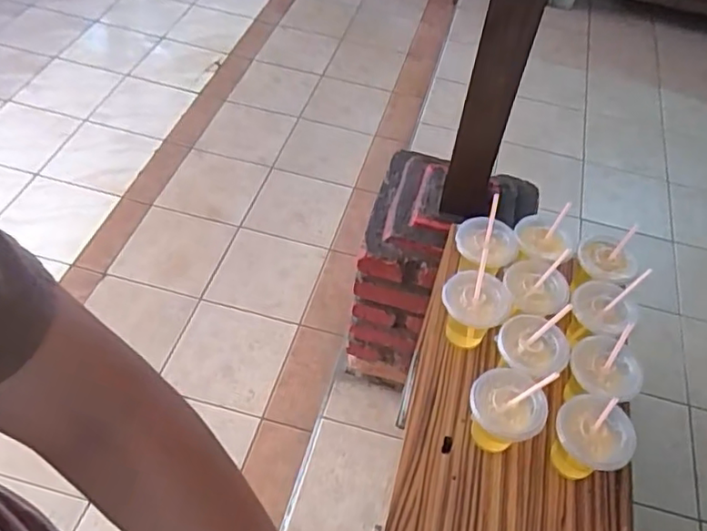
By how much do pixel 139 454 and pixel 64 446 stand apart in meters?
0.043

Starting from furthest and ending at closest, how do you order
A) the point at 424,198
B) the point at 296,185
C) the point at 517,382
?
the point at 296,185 > the point at 424,198 > the point at 517,382

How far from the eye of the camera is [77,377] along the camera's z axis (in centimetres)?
34.1

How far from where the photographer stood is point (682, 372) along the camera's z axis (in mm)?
1544

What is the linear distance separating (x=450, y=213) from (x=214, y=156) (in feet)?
3.899

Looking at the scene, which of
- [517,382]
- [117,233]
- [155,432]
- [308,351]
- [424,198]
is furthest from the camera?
[117,233]

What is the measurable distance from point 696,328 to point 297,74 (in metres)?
1.679

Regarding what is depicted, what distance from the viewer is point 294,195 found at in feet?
6.646

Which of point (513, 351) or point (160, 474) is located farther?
point (513, 351)

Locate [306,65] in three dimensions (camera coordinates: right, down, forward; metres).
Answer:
(-0.187, -0.796, 2.424)

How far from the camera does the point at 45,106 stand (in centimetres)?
216.1

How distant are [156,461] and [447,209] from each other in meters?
0.843

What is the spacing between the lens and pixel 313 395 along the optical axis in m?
1.545

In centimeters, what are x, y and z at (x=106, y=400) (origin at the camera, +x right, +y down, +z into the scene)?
(-14.3, 7.8, 35.0)

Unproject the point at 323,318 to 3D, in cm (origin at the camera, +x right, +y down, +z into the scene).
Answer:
(-8.6, 15.3, 173.3)

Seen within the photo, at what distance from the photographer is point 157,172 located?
2.046 m

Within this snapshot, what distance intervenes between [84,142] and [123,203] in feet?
1.246

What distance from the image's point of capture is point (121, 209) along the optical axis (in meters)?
1.896

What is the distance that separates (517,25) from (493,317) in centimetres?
42.7

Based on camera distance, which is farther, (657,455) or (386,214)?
(657,455)

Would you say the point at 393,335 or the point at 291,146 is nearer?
the point at 393,335

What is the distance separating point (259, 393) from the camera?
1.547 m

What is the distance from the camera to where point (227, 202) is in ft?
6.437
